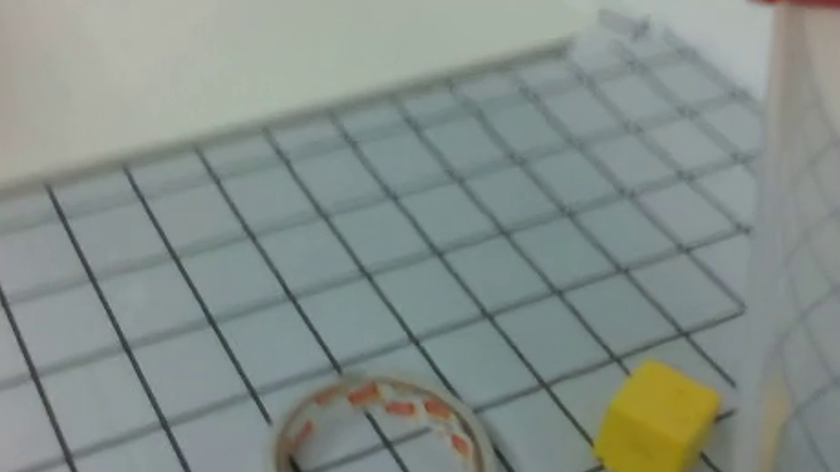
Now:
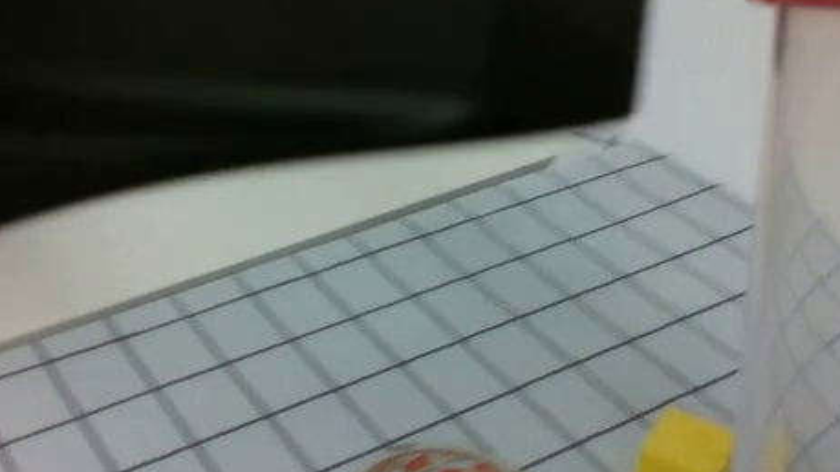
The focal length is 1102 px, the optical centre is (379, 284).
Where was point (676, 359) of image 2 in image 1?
[670, 297]
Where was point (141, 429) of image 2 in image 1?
[72, 324]
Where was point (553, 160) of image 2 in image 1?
[571, 42]
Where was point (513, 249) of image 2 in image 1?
[512, 150]
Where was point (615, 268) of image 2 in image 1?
[622, 183]
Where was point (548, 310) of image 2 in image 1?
[540, 226]
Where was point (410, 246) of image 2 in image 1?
[400, 135]
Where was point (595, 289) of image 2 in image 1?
[596, 207]
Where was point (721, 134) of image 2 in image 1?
[764, 35]
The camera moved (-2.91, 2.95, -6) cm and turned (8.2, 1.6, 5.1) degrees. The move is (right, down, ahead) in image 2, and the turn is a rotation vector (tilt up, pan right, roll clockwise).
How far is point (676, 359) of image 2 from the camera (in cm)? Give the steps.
Match in image 1: (670, 297)
Lens distortion: small
Corrected for the turn = (670, 297) rotated by (-8.2, -1.6, -5.1) degrees = (647, 430)
Disparity in y = 430 - 359 = 71 px
Pixels from centre = 430 - 284 = 146 px
Depth = (focal length × move down - pixels from centre × move ahead) / disparity = (1102 × 2.95 - 146 × (-6)) / 71 = (3250.9 - (-876)) / 71 = 4126.9 / 71 = 58.1 cm
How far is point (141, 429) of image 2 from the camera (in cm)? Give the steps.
Match in image 1: (72, 324)
Lens distortion: small
Corrected for the turn = (72, 324) rotated by (-8.2, -1.6, -5.1) degrees = (45, 514)
Disparity in x = 45 - 141 = -96 px
Pixels from centre = 45 - 379 = -334 px
Depth = (focal length × move right - pixels from centre × move ahead) / disparity = (1102 × (-2.91) - (-334) × (-6)) / (-96) = (-3206.82 - 2004) / (-96) = -5210.82 / (-96) = 54.3 cm
